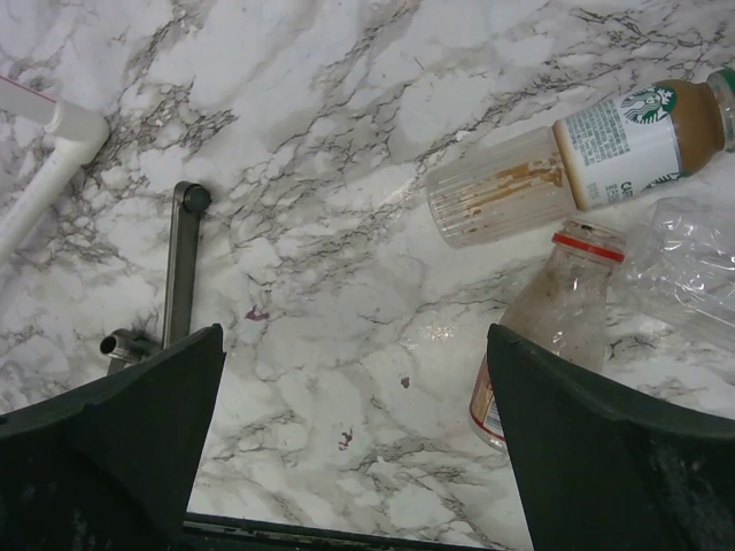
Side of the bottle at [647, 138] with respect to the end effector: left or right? right
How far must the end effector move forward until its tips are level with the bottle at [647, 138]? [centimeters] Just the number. 10.9
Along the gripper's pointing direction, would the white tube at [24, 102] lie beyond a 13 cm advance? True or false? true
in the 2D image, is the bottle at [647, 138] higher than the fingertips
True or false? true
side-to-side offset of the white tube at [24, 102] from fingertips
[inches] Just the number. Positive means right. -11.2
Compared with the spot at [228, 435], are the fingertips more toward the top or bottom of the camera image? top
